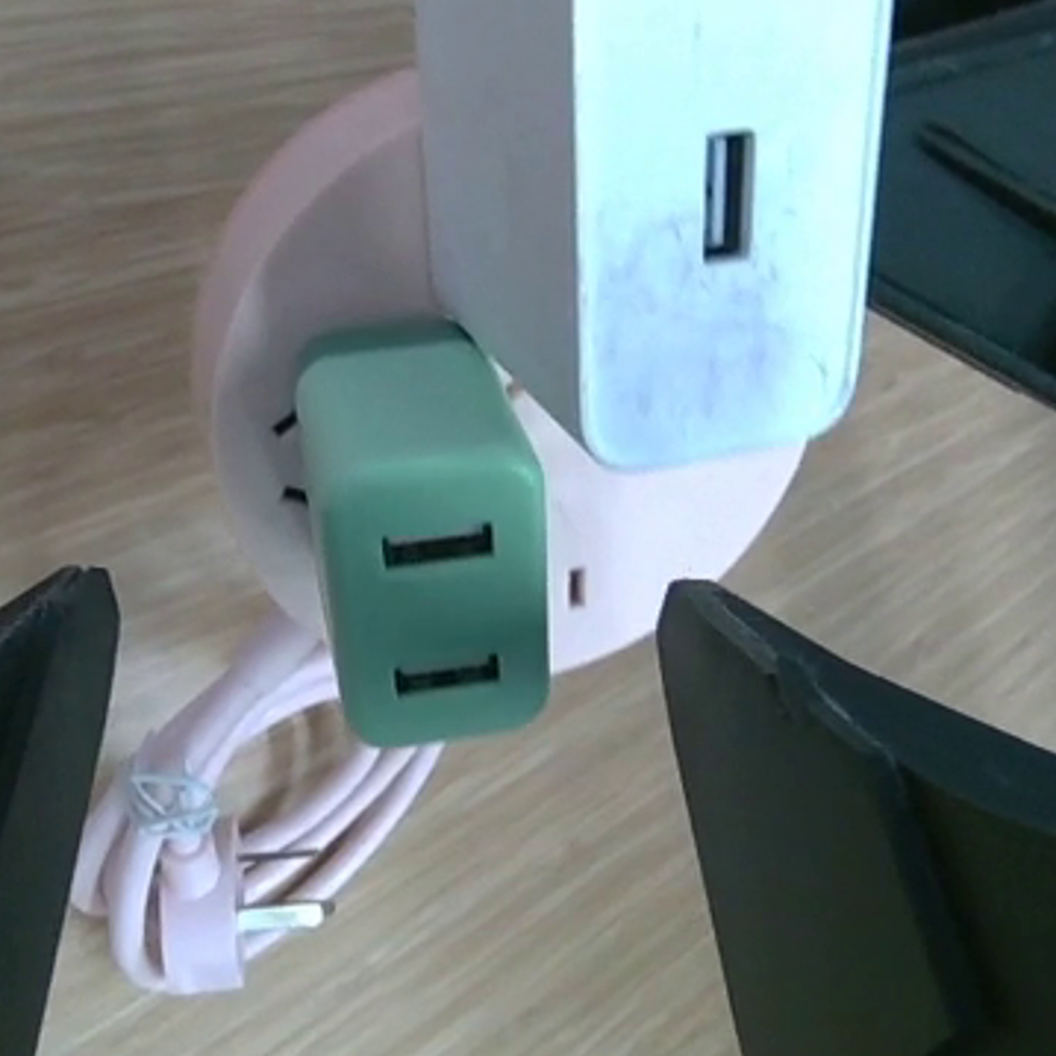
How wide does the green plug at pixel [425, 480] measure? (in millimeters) Probably around 24 millimeters.
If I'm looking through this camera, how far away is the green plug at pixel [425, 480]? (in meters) Roughly 0.118 meters.
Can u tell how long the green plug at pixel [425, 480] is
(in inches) It's about 2.1 inches long.
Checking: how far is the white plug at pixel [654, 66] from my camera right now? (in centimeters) Somewhere near 10.3 centimeters.
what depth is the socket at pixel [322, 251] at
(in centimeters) It's about 15.4 centimeters away.
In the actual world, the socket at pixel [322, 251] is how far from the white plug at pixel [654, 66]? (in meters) roughly 0.061 meters
